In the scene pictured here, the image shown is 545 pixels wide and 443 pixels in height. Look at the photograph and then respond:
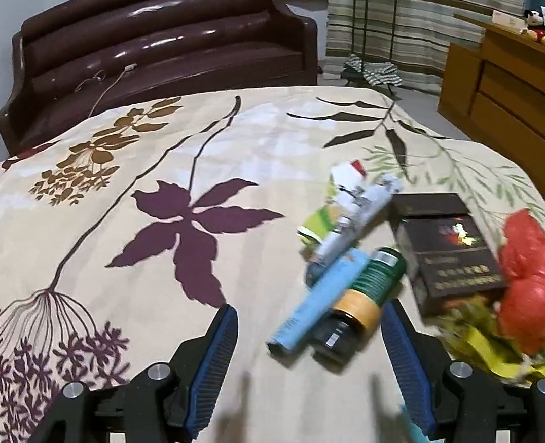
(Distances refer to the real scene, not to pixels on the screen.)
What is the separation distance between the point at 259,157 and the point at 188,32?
1934 millimetres

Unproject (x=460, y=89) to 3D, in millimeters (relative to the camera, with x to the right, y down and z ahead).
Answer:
(1043, -771, 1425)

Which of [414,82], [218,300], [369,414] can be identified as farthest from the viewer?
[414,82]

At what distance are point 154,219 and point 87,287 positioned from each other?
0.247 ft

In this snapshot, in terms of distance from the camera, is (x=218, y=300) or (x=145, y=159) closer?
(x=218, y=300)

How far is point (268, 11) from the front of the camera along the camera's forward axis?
1834mm

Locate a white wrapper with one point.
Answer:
(355, 217)

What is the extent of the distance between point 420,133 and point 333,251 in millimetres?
245

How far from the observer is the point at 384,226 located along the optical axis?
0.21 meters

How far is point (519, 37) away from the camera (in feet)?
2.72

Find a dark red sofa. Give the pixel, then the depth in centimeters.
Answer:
(161,44), 165.4 centimeters

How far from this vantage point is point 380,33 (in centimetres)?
172.9

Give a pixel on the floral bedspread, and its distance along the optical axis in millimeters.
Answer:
(101, 207), 255 millimeters

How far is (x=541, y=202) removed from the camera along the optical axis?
217 millimetres

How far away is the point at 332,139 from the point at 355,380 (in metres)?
0.24

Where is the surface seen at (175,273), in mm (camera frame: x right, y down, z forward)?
(-64, 33, 194)

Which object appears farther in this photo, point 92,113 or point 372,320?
point 92,113

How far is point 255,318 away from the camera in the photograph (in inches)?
6.62

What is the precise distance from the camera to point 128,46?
5.273ft

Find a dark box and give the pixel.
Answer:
[448,250]

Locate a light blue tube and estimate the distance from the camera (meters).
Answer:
[319,305], 0.156 meters

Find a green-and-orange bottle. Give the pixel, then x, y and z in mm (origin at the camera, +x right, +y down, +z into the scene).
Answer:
[357, 303], at (42, 41, 146)

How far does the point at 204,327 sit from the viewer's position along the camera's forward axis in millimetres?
166
